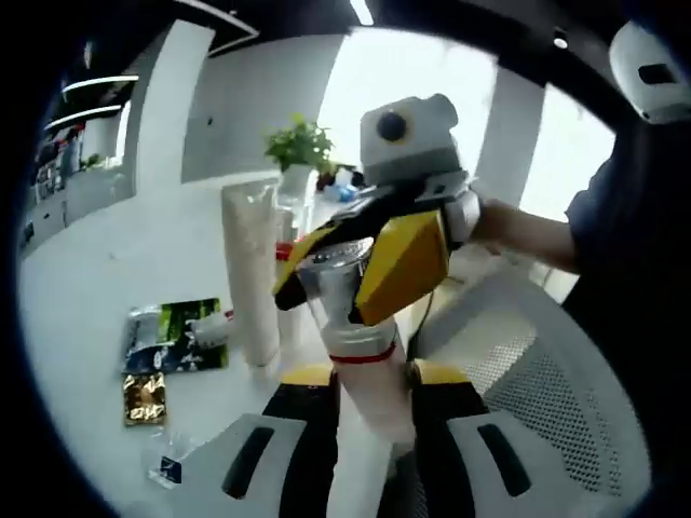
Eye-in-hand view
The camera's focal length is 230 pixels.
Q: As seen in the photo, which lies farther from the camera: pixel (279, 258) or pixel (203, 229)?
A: pixel (203, 229)
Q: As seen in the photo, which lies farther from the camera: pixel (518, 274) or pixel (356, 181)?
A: pixel (356, 181)
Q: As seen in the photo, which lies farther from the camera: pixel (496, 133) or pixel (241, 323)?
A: pixel (496, 133)
